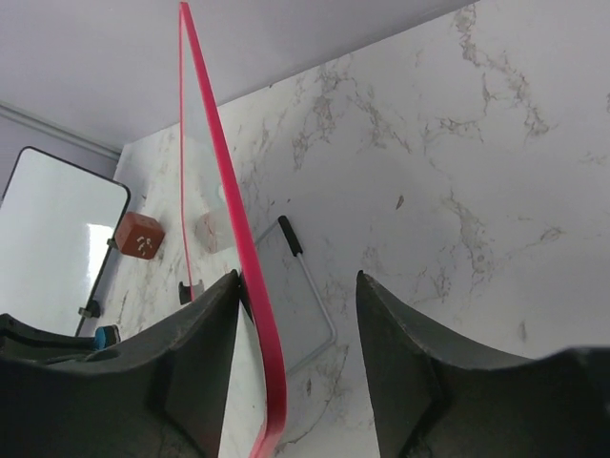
**Question:** Need depth of pixel [500, 207] from the camera. Measure in millimeters. No need to be exact. Number only.
**Answer:** 245

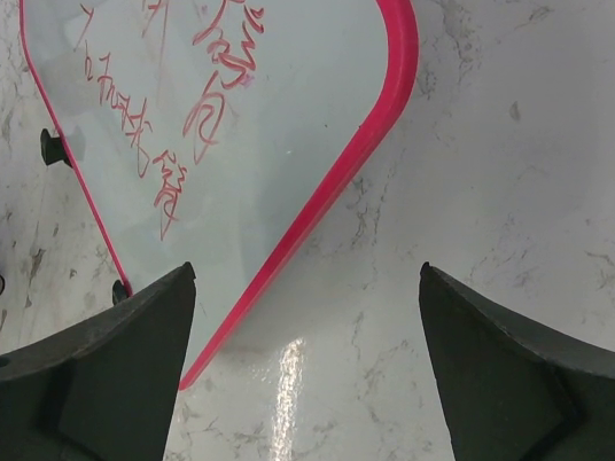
**Question:** Need depth of pixel [448, 247] from the camera. Measure in millimeters. No need to be exact. Number only.
**Answer:** 266

